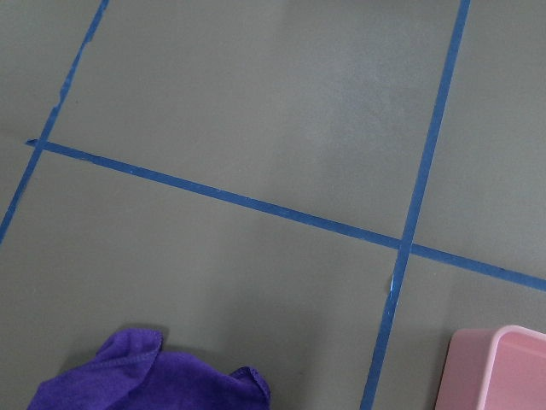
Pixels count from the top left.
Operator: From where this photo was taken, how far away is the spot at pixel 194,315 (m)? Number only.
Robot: 0.381
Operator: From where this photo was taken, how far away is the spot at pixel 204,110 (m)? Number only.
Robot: 0.426
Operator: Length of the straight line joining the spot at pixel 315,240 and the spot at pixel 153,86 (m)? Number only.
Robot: 0.246
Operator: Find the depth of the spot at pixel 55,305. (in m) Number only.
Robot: 0.395
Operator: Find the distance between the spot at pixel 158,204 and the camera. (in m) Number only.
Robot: 0.408
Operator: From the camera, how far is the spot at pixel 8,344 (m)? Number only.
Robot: 0.390
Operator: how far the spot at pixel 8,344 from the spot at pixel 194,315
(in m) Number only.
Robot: 0.189
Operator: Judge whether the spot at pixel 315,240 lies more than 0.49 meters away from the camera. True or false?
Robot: false
